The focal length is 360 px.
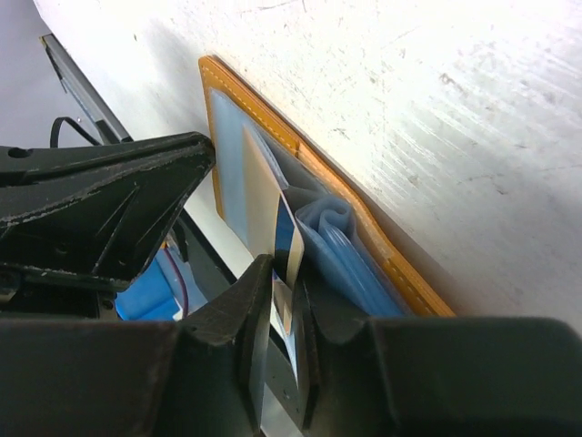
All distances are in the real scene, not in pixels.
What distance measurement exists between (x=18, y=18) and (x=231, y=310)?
589 mm

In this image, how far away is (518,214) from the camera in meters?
0.067

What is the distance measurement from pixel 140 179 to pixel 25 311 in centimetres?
7.5

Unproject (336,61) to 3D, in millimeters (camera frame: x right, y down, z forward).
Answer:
(11, -37, 86)

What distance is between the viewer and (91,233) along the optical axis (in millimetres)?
164

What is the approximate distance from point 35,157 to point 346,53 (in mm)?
142

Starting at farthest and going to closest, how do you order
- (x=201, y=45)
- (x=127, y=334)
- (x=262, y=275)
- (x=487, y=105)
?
(x=201, y=45) > (x=262, y=275) > (x=487, y=105) > (x=127, y=334)

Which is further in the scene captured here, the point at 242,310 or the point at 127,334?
the point at 242,310

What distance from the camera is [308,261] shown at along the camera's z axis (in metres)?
0.110

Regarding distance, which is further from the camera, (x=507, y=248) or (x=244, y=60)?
(x=244, y=60)

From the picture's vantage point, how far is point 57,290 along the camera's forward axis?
171mm

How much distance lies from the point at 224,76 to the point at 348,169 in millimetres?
61

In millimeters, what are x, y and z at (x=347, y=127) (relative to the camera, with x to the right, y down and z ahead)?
(15, -24, 94)

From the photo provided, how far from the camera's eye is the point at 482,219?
2.92 inches

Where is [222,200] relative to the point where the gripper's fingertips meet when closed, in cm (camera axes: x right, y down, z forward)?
(-3.4, -2.8, 4.9)

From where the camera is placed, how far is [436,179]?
0.079 metres

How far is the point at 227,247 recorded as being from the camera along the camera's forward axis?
0.254m

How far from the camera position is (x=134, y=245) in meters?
0.180

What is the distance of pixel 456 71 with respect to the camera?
6.3 cm

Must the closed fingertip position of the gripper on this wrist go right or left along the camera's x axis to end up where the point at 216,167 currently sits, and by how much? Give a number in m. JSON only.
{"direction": "left", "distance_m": 0.033}

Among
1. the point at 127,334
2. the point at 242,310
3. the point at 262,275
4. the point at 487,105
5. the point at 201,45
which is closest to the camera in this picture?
the point at 127,334

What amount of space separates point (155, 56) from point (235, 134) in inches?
3.08

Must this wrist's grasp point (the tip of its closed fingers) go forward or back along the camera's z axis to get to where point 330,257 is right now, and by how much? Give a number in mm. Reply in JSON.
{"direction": "back", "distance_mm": 51}

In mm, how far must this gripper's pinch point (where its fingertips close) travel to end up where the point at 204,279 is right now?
260

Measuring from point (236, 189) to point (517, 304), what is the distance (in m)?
0.127

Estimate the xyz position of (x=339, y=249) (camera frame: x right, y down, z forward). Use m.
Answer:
(0.014, 0.009, 0.099)
